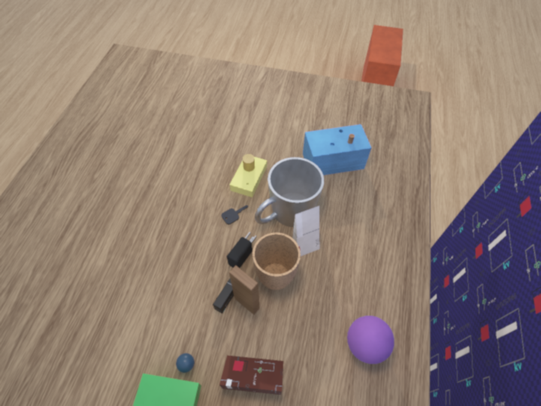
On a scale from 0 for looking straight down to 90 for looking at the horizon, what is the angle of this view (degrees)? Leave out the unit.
33
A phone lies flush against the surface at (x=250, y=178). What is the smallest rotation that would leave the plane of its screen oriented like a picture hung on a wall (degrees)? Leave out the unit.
90
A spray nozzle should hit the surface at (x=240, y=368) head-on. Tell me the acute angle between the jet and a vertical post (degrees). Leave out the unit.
41
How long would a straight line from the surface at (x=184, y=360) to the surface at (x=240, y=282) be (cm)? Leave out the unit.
15
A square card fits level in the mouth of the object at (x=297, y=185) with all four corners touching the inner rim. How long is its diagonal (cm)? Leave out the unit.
9
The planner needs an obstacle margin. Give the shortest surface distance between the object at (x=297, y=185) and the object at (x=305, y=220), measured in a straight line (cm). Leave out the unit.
2
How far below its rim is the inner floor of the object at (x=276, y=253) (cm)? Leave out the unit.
9
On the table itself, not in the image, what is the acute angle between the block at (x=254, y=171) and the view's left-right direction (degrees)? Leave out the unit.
70
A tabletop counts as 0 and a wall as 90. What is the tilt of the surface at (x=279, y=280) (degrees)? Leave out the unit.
89
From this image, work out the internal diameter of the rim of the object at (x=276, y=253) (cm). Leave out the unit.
7
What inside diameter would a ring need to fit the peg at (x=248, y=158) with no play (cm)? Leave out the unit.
2
